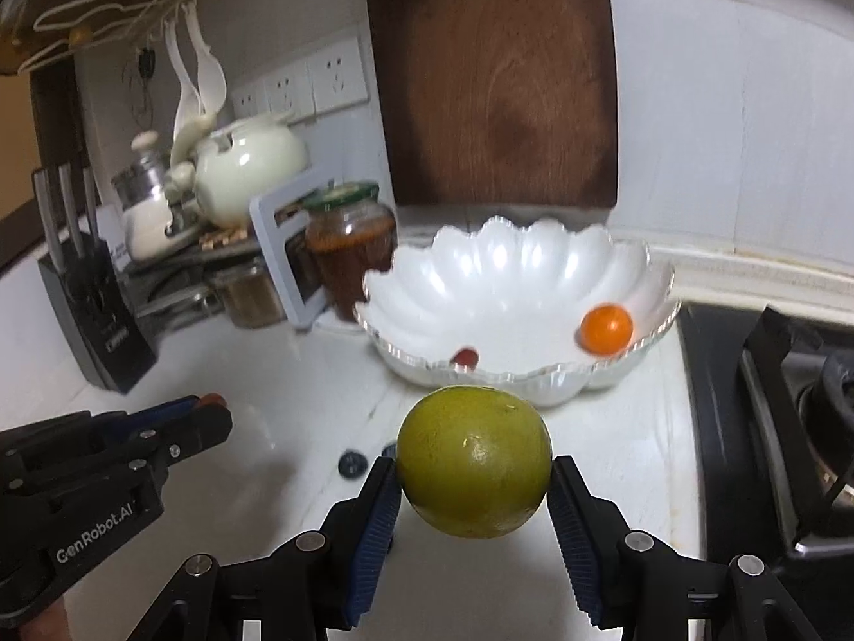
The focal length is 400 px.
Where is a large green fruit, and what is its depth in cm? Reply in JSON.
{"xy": [473, 449], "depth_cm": 10.1}
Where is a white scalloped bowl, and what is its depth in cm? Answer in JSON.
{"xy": [508, 292], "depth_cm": 43.5}
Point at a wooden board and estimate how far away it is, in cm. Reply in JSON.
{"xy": [462, 42], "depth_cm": 32.0}
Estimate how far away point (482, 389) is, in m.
0.116
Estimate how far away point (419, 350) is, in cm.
35.5
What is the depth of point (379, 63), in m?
0.356
